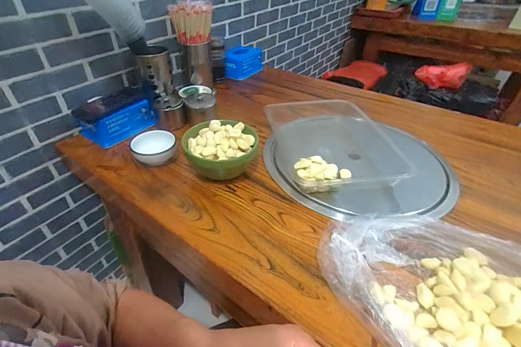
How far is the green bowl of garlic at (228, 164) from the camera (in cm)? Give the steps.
Endpoints: (181, 147), (258, 147)
Actual size ≈ 15.8 cm
Apparent size = 258 - 181 = 77 px
Focal length ≈ 270 px
Depth = focal length * actual size / apparent size = 270 * 15.8 / 77 = 55.4 cm
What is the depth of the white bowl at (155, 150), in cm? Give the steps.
Endpoints: (129, 147), (176, 147)
Actual size ≈ 10.2 cm
Apparent size = 176 - 129 = 47 px
Depth = focal length * actual size / apparent size = 270 * 10.2 / 47 = 58.6 cm
